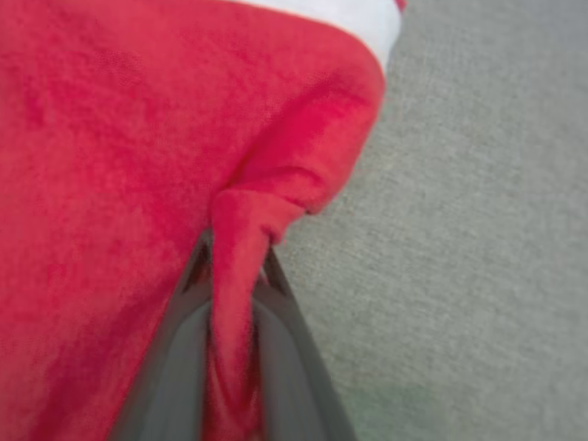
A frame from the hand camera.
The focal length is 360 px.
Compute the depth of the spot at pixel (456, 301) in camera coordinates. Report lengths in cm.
The camera is 13.1 cm from the spot at pixel (456, 301).
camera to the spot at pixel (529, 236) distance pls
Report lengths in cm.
Depth: 14.4 cm.
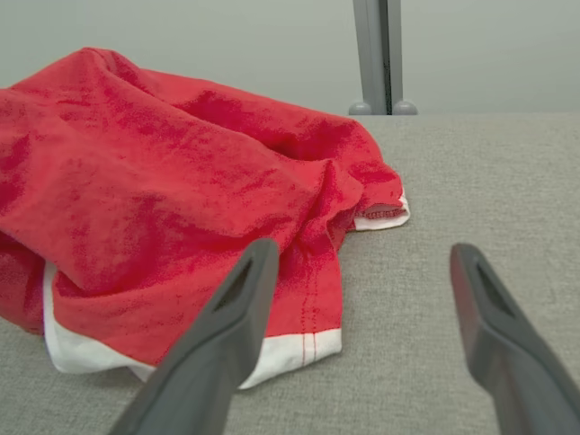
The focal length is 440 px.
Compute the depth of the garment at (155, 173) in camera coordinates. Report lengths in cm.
The camera is 21.1 cm from the garment at (155, 173).
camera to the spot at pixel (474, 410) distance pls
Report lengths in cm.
Depth: 16.2 cm.
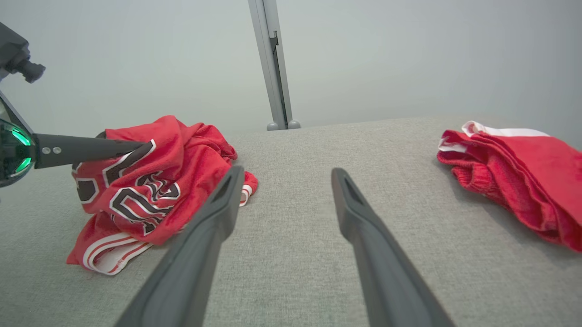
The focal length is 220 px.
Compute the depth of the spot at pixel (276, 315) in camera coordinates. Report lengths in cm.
The camera is 16.3 cm from the spot at pixel (276, 315).
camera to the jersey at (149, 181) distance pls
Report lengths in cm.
Depth: 21.0 cm.
